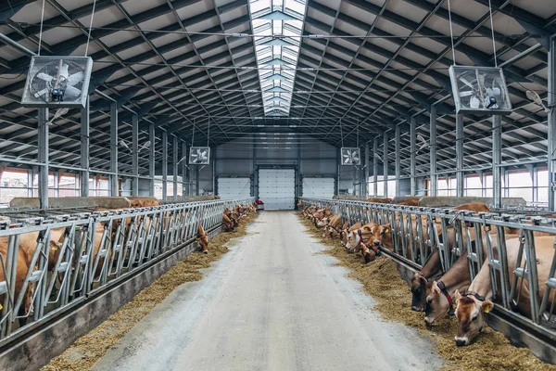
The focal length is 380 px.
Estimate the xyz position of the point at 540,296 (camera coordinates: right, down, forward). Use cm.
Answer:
(255, 108, 365)

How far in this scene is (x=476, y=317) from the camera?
144 inches

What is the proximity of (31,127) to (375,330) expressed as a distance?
2202 cm

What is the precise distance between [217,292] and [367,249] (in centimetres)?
355

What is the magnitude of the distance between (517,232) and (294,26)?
555 inches

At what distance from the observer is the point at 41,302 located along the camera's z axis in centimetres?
348

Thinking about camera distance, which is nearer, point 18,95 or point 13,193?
point 18,95

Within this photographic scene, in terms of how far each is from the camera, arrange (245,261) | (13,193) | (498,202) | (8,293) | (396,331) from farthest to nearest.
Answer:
(13,193), (498,202), (245,261), (396,331), (8,293)

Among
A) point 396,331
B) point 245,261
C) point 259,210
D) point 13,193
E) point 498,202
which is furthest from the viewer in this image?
point 259,210

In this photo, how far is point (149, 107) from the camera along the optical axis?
21.4 meters

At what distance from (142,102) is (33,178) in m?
12.7

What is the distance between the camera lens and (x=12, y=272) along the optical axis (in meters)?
3.12

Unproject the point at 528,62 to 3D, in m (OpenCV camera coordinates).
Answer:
(8.61, -4.22, 12.90)

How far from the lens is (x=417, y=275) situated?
4.89 meters

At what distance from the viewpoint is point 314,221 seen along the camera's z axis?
18.6 meters

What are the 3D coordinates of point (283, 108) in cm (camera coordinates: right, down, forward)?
(46, -694, 3366)

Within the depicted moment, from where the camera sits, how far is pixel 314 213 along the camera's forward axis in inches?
770

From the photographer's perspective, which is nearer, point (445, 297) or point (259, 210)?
point (445, 297)

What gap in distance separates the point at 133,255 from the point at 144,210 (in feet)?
3.43

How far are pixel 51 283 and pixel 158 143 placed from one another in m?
30.1

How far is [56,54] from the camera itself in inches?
484

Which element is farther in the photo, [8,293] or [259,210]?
[259,210]

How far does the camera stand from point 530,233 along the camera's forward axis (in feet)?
11.5
